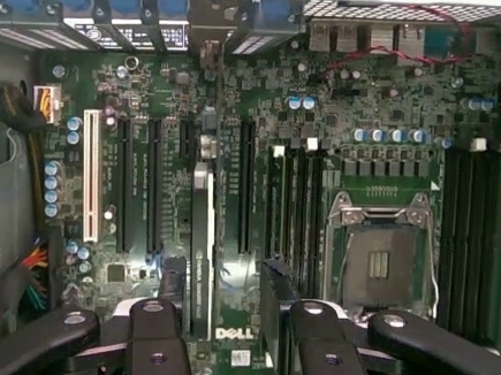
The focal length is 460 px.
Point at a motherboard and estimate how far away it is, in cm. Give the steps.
Pixel: (298, 154)
Edges: (50, 230), (447, 195)
Size in the image = sqrt((447 - 50)^2 + (230 - 195)^2) = 399 px
Real size ≈ 27.3 cm
Distance from the camera = focal length * real size / size in the image = 460 * 27.3 / 399 = 31.5 cm
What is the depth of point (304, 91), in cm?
30.7
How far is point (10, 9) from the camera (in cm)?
18.9
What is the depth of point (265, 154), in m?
0.308
